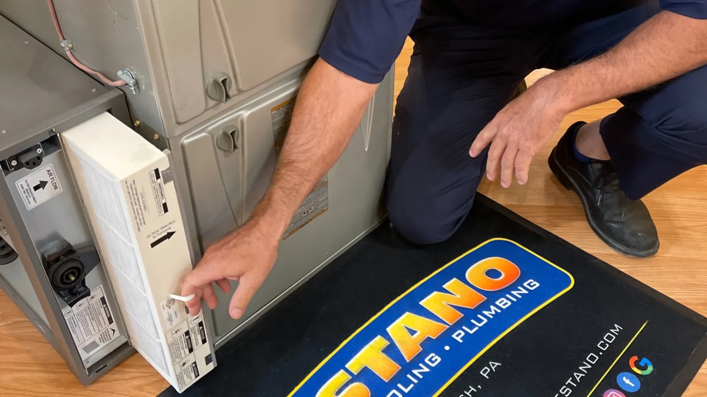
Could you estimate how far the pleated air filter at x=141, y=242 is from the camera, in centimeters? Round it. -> about 133 centimeters
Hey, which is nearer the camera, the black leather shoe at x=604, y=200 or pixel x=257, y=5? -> pixel x=257, y=5
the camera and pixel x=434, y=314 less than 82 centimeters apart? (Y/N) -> N
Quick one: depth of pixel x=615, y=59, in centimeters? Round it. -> about 151 centimeters
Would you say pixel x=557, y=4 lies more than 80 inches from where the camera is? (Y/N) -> N
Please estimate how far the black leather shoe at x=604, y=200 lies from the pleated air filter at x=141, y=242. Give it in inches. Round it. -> about 39 inches
